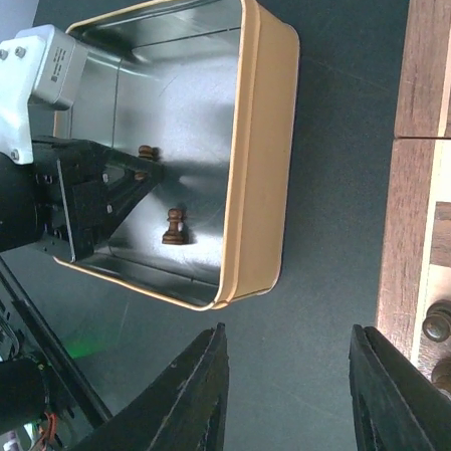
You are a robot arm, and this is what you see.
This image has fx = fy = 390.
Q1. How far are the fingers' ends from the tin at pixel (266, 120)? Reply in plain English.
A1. The tin at pixel (266, 120) lies roughly 6.2 inches from the fingertips.

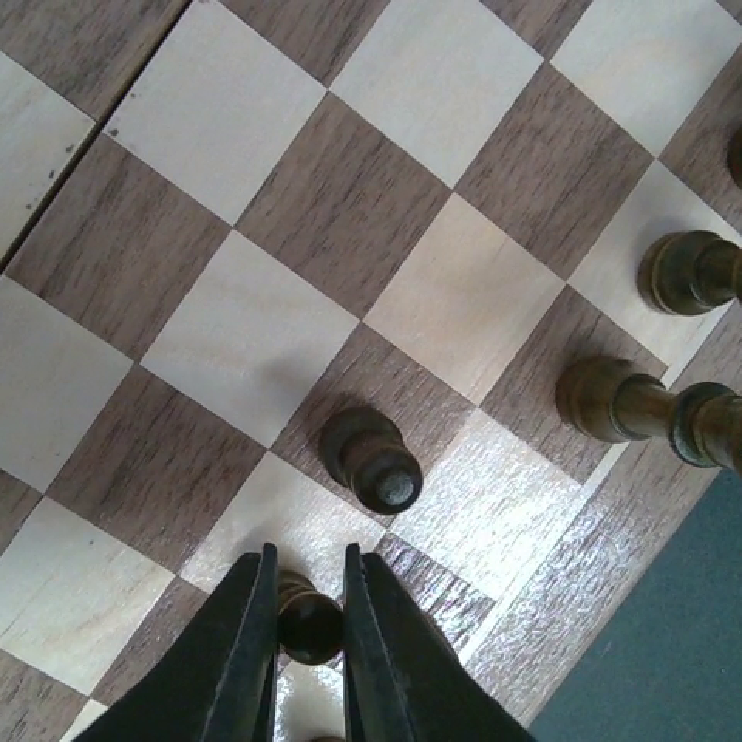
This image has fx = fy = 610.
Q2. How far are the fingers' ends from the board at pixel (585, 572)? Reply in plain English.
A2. The board at pixel (585, 572) lies roughly 2.7 inches from the fingertips.

